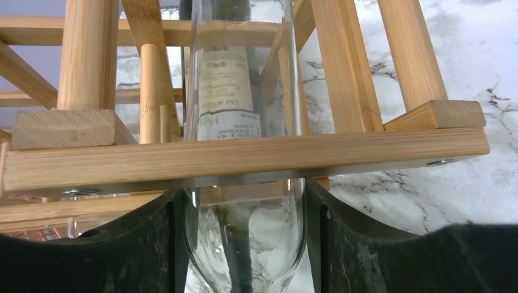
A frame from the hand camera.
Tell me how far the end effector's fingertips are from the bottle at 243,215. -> 46 millimeters away.
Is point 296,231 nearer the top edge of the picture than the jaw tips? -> No.
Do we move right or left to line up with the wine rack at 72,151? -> Pretty sure it's left.
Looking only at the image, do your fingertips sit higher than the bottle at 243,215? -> Yes.
